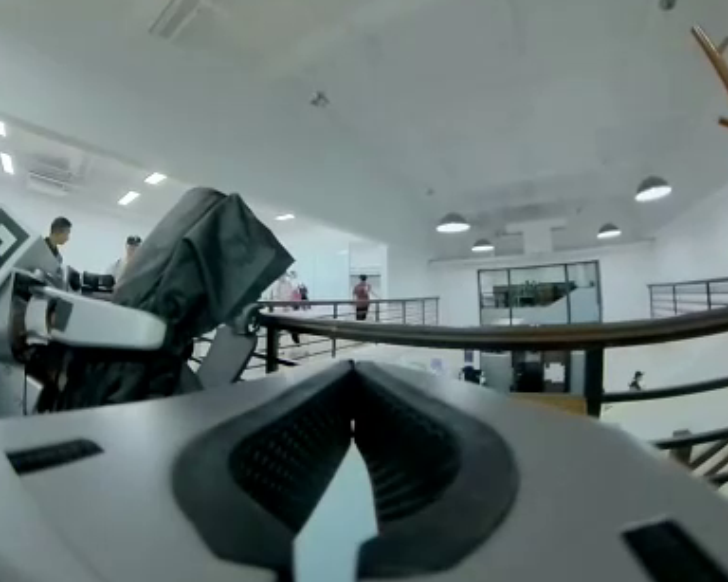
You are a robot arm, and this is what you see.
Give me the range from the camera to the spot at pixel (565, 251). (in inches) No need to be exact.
241 in
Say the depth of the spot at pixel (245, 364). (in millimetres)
1229 mm
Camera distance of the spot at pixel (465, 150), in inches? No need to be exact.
164 in
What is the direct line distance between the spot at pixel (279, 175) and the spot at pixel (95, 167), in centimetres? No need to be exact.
475 cm
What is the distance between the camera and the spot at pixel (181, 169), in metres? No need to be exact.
2.35 m
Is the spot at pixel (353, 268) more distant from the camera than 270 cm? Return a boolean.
True
